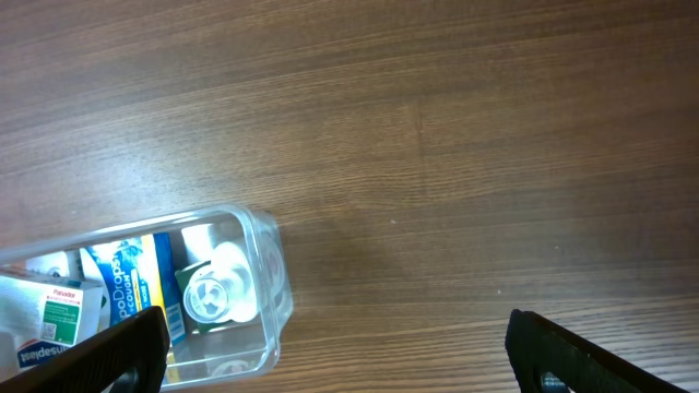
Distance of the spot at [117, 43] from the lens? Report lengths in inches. 15.0
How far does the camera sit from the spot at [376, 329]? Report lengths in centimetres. 34.9
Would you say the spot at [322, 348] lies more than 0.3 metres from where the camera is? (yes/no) Yes.
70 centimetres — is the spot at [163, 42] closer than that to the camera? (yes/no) Yes.
